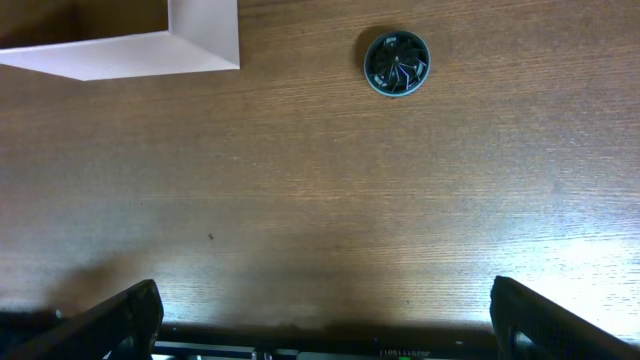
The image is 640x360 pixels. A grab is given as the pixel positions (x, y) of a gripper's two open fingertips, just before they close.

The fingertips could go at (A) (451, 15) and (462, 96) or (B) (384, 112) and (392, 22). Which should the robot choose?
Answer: B

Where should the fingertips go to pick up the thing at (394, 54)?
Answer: [[353, 66], [440, 70]]

